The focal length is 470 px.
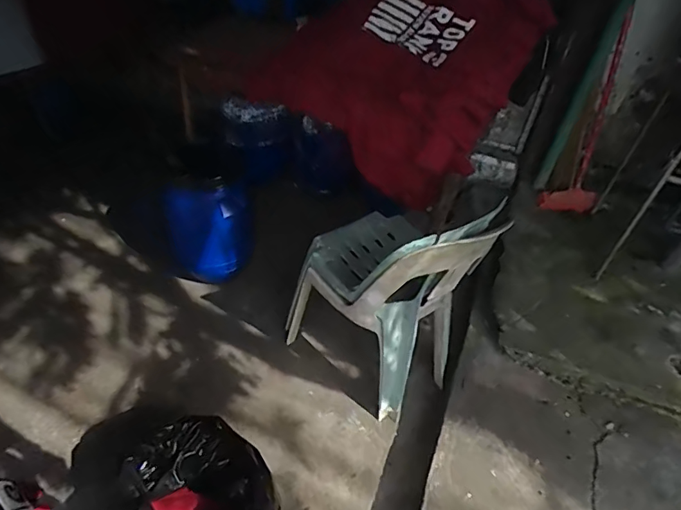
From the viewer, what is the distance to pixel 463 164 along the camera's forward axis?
144.9 cm

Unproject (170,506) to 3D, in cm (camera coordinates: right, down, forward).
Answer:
(-40.4, 59.6, 110.2)

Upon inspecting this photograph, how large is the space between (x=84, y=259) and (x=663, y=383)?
203.4cm

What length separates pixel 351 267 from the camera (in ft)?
4.73

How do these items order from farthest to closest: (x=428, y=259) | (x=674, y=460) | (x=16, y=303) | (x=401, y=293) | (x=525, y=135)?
(x=525, y=135), (x=16, y=303), (x=674, y=460), (x=401, y=293), (x=428, y=259)

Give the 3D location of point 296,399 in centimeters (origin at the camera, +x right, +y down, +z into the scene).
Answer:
(-14.5, 47.0, 152.8)

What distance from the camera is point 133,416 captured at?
139.5 centimetres

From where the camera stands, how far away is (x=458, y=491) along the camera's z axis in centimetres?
127.0

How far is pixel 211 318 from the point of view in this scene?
171.7cm

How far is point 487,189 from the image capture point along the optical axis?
2218 mm

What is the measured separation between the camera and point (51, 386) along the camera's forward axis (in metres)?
1.47

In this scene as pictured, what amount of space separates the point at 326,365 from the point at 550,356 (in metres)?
0.72

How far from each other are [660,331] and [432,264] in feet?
3.00

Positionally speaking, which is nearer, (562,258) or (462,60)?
(462,60)

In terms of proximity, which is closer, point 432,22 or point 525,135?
point 432,22

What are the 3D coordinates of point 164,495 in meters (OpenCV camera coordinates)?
(-0.414, 0.568, 1.096)

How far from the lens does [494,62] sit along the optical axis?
139.5 centimetres

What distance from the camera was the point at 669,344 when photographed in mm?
1521

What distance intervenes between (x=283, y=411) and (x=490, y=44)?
128.2 cm

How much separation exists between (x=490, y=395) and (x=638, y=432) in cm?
41.5

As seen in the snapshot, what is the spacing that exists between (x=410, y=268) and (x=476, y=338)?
63.8 cm

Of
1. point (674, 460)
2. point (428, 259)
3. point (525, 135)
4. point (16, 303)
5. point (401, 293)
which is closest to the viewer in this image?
point (428, 259)

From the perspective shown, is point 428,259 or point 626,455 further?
point 626,455
